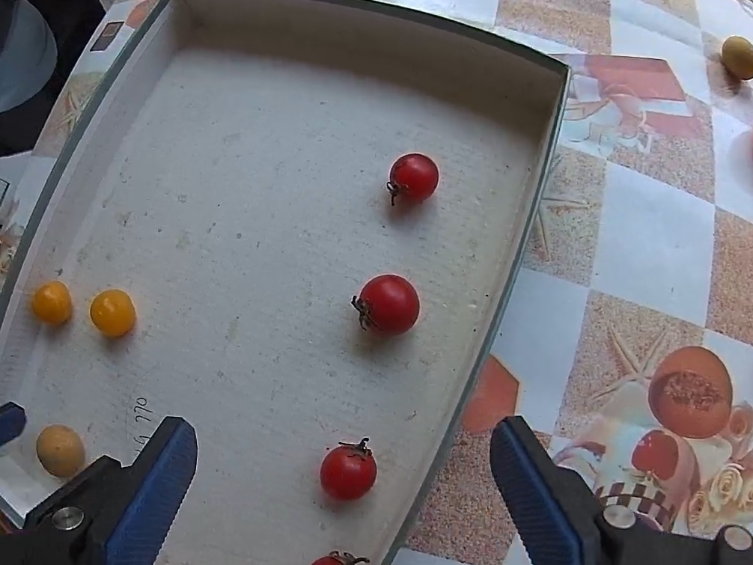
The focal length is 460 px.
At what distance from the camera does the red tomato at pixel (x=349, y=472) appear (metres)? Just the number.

0.163

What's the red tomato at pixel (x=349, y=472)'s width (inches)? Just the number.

0.9

